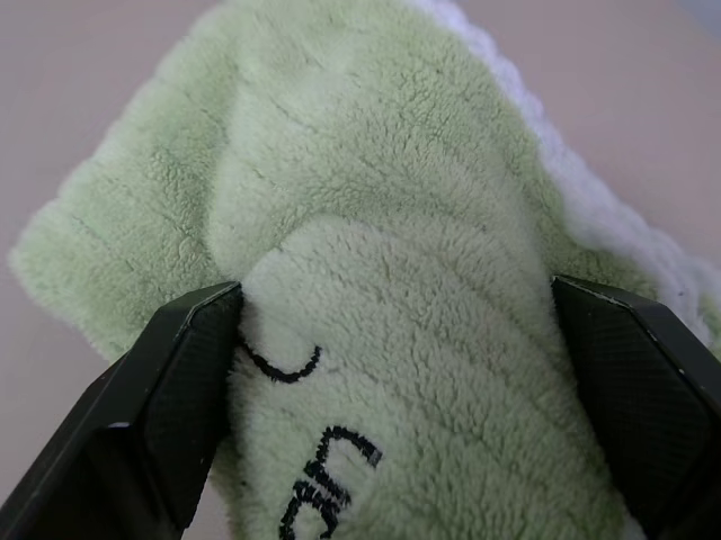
If I'm looking through this camera, how far away is pixel <213, 102> (mm)? Tell me briefly. Pixel <213, 102> sits about 104 mm away.
Can you tell how far the towel at pixel <372, 169> is from the camera (mm)? Tell me briefly. 89 mm from the camera.
Pixel <183, 366> or pixel <232, 280>, which one's closer? Tell me briefly. Pixel <183, 366> is nearer the lens.
From the camera, how far is pixel <497, 152> (mm)? Tell me briefly. Estimated at 95 mm.
Camera distance of pixel <465, 50> (mm)? Tell me briefly. 99 mm from the camera.
Say the depth of pixel <531, 339>. Give it in mm. Tell me briefly. Maybe 80 mm.
